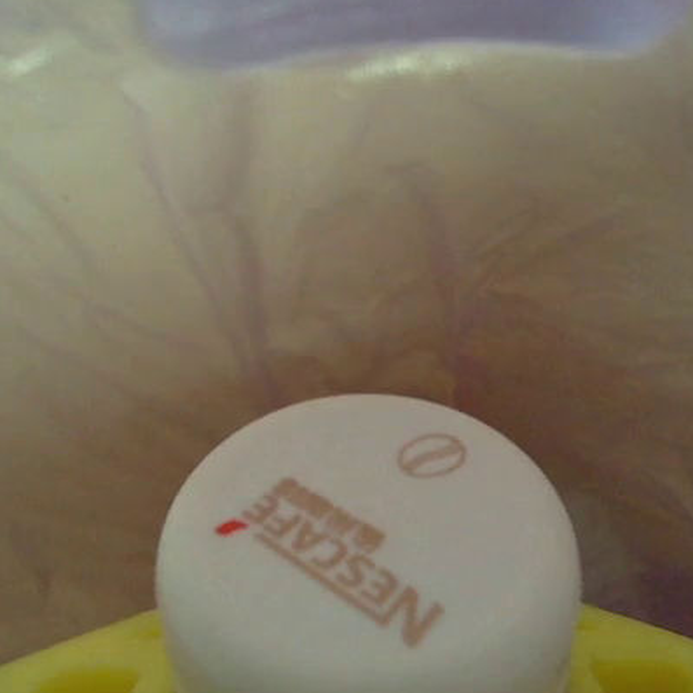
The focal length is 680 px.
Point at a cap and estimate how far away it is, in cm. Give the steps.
Pixel: (369, 564)
Edges: (157, 584), (578, 584)
Apparent size = 578 − 157 = 421 px
Real size ≈ 3.9 cm
Depth = focal length × real size ÷ apparent size = 680 × 3.9 ÷ 421 = 6.3 cm
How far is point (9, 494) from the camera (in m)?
0.179
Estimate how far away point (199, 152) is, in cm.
13.7
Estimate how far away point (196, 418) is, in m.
0.231
